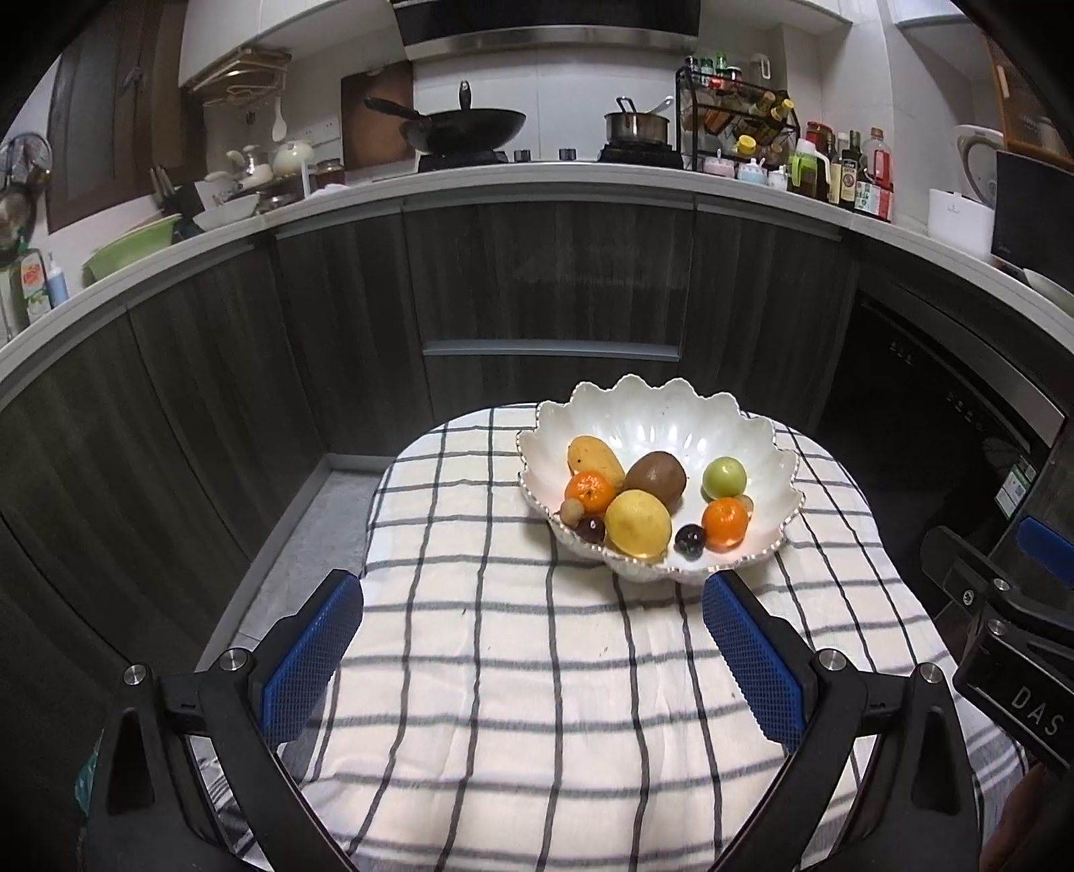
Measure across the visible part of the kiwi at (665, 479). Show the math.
Actual size ≈ 5.6 cm
Endpoints: (632, 465), (685, 488)
Apparent size = √((685 - 632)² + (488 - 465)²) = 58 px
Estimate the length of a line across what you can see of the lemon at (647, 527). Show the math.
Actual size ≈ 6.1 cm
Endpoints: (605, 513), (671, 536)
Apparent size = √((671 - 605)² + (536 - 513)²) = 70 px
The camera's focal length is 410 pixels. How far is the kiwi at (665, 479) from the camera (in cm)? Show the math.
Depth = focal length · actual size / apparent size = 410 · 5.6 / 58 = 39.6 cm
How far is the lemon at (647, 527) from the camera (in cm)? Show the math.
Depth = focal length · actual size / apparent size = 410 · 6.1 / 70 = 35.7 cm
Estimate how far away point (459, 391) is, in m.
0.99
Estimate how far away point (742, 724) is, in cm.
22.8
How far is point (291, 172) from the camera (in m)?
0.95
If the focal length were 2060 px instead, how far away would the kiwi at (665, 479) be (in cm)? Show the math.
Depth = focal length · actual size / apparent size = 2060 · 5.6 / 58 = 198.9 cm
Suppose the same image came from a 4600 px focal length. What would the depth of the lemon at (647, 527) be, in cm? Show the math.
Depth = focal length · actual size / apparent size = 4600 · 6.1 / 70 = 400.9 cm
